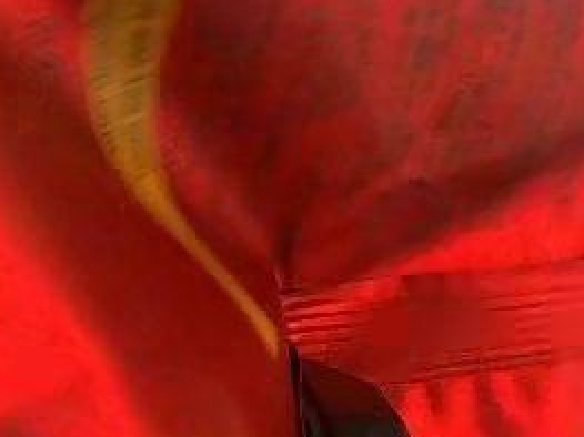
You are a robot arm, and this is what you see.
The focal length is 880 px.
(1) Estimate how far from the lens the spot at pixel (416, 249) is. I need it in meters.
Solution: 0.109
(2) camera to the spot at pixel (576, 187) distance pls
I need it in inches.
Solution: 4.7
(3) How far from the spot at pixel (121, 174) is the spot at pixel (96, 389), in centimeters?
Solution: 1.9
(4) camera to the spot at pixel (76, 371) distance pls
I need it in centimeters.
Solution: 6.9
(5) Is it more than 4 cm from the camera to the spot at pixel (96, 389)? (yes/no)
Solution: yes
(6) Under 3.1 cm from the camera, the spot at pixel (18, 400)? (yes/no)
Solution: no
